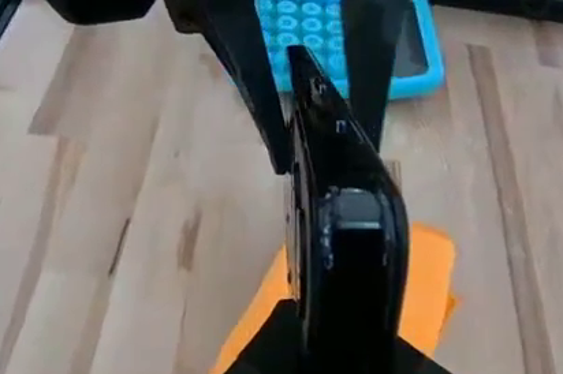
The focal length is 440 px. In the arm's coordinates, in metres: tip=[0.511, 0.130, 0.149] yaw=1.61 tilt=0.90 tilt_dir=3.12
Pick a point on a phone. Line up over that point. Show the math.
Phone: at (343, 232)
Going straight down, the gripper lands at: (323, 322)
Error right in the image: about -0.006 m, ignoring height (the point only appears right of the landing spot because of the viewpoint)
Error up in the image: about -0.010 m, ignoring height (the point only appears above the landing spot because of the viewpoint)
Image right, in the arm's axes = (cos(yaw), sin(yaw)) = (cos(1.61), sin(1.61)) = (-0.039, 0.999)
Image up, in the arm's axes = (-sin(yaw), cos(yaw)) = (-0.999, -0.039)
Move = error right * image right + error up * image up = -0.006 * (-0.039, 0.999) + (-0.010) * (-0.999, -0.039) = (0.010, -0.006) m
Goal = tip + move = (0.511, 0.130) + (0.010, -0.006) = (0.521, 0.124) m
Distance to move = sqrt(0.010^2 + (-0.006)^2) = 0.012 m
Lined up before moving (within 0.02 m)? 0.012 < 0.02, so yes
